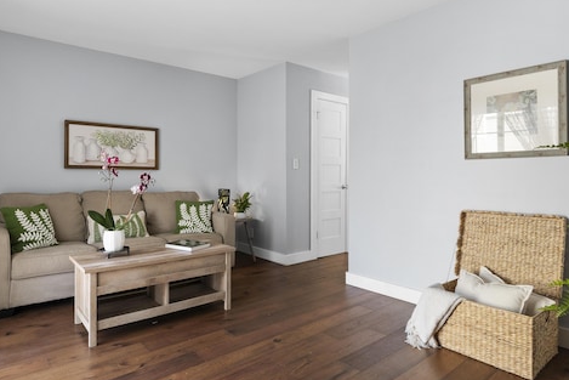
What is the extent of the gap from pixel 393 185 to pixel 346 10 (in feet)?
4.97

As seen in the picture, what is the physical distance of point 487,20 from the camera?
277 cm

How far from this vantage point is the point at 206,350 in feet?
7.65

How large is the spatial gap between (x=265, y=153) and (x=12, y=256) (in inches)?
112

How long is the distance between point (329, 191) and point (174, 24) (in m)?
2.73

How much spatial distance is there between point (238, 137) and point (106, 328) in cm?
320

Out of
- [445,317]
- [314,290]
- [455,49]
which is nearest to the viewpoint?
[445,317]

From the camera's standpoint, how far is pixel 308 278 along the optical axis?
12.9 ft

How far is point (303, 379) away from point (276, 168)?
2.85 meters

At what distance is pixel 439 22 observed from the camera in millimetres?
3010

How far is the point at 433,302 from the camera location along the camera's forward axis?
2.48 metres

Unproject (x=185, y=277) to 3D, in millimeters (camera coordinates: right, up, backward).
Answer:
(-734, -639, -2760)

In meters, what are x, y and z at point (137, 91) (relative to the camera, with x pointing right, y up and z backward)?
(-1.70, 1.14, -4.24)

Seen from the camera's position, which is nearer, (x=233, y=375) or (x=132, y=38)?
(x=233, y=375)

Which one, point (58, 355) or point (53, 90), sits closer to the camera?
point (58, 355)

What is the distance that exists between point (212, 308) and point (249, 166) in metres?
2.34

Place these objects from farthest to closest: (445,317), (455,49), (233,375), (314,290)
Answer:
(314,290) → (455,49) → (445,317) → (233,375)

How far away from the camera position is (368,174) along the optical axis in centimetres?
354

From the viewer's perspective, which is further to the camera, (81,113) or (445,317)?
(81,113)

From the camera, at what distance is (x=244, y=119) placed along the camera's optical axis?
16.6 ft

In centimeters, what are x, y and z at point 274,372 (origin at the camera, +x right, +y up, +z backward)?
(-6, -99, -210)

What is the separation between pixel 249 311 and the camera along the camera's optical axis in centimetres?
299

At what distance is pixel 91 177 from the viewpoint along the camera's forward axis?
394 centimetres
